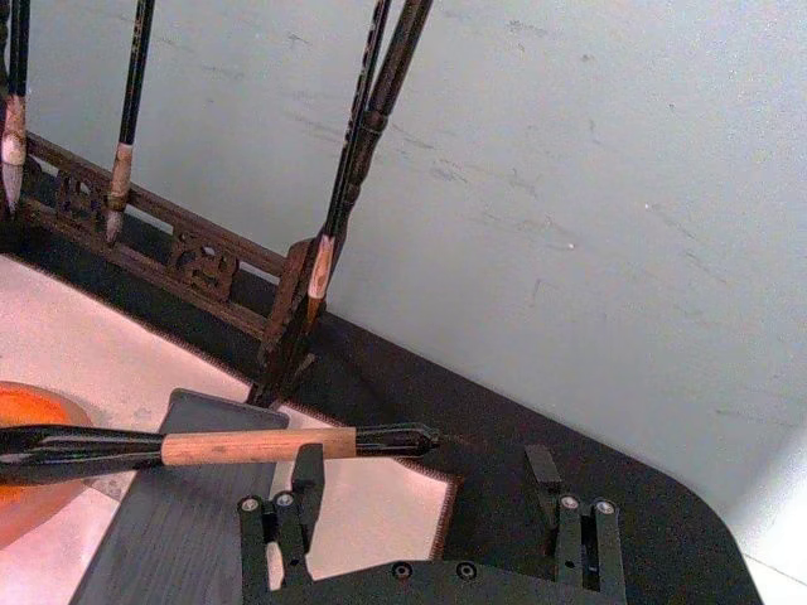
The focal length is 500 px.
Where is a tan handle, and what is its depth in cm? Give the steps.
Position in the image: (247, 446)
Edge pixels: (161, 450), (354, 442)
Apparent size = √((354 - 161)² + (450 - 442)²) = 193 px
True size ≈ 8.2 cm
Depth = focal length · true size / apparent size = 500 · 8.2 / 193 = 21.2 cm
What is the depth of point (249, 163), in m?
0.467
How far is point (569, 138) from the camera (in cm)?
38.6
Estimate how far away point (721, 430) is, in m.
0.433
